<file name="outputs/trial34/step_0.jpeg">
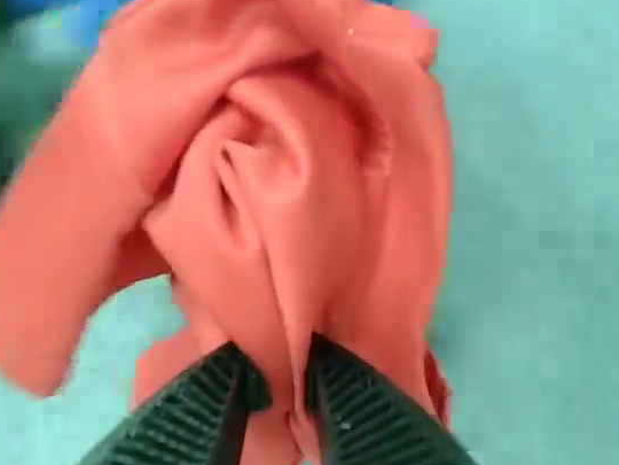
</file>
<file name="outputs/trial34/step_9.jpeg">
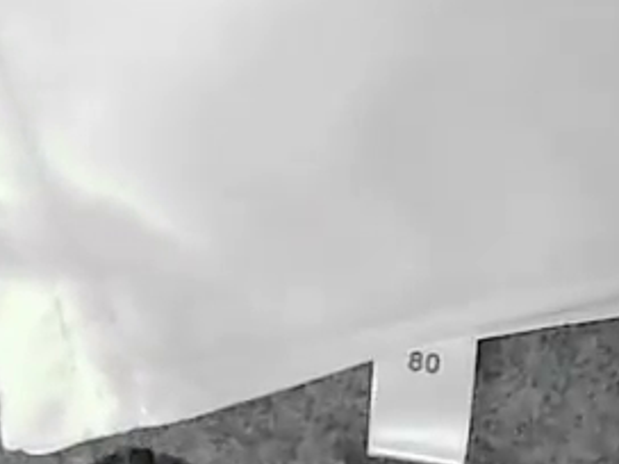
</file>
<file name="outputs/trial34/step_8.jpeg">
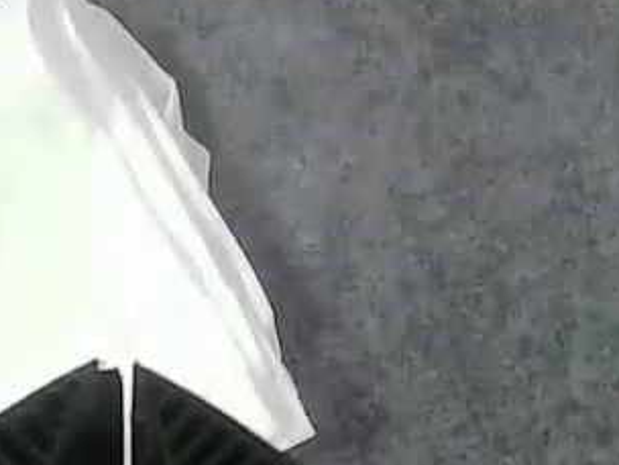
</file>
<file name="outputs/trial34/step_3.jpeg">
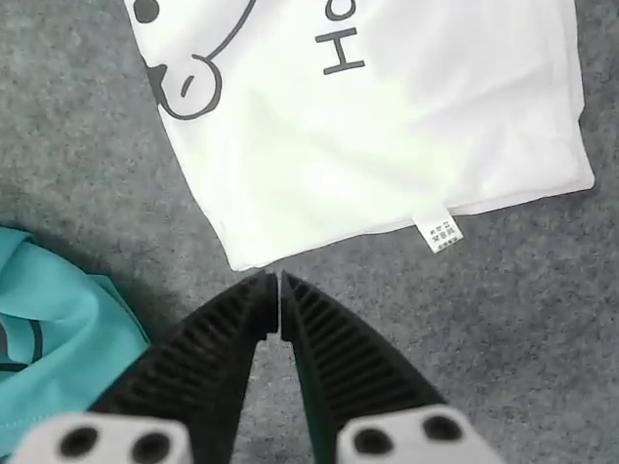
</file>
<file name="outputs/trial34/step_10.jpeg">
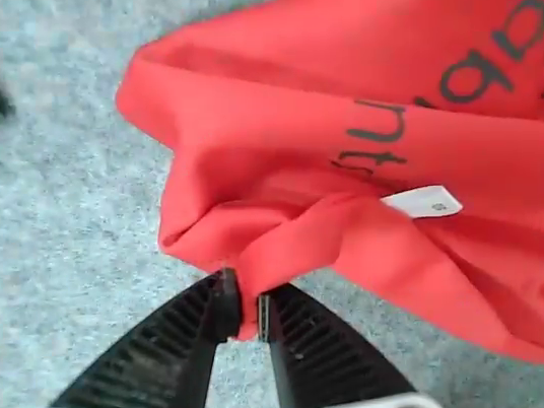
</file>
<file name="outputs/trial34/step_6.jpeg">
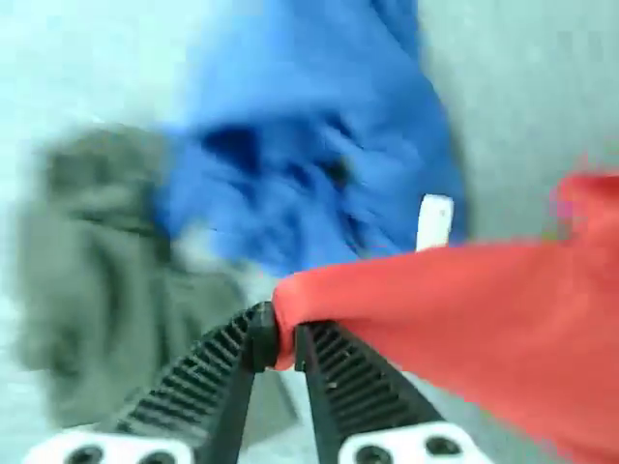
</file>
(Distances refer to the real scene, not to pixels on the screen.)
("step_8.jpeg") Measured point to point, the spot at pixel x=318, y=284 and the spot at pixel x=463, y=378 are 5 cm apart.
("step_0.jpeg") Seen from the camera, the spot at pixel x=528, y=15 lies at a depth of 29 cm.
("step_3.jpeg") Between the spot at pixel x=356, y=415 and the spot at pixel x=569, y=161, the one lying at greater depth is the spot at pixel x=569, y=161.
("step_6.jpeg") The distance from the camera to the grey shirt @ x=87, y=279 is 28 cm.
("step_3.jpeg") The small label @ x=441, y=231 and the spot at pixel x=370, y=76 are 7 cm apart.
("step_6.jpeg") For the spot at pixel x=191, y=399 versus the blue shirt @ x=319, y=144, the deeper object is the blue shirt @ x=319, y=144.
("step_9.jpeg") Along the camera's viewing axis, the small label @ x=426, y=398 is 16 cm out.
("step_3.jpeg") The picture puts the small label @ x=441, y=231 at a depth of 18 cm.
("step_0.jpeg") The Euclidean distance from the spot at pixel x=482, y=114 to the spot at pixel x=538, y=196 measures 5 cm.
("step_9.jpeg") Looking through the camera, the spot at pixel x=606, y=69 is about 15 cm away.
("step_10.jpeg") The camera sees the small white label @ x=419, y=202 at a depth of 13 cm.
